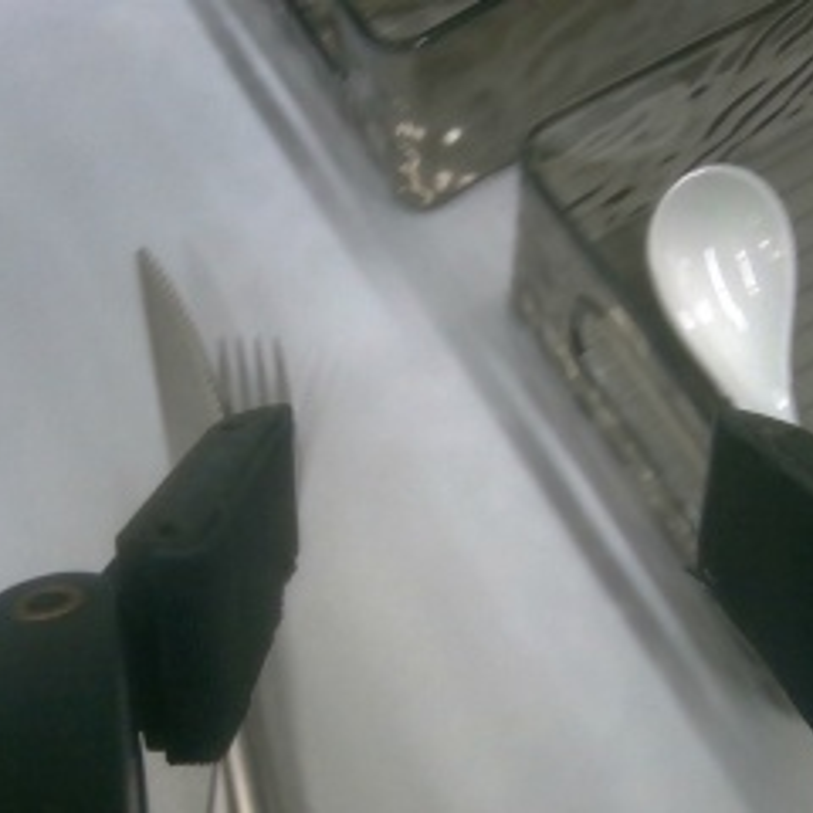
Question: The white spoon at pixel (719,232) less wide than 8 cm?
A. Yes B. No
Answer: A

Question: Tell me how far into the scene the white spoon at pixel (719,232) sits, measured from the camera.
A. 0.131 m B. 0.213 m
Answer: B

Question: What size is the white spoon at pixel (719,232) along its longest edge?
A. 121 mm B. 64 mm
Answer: B

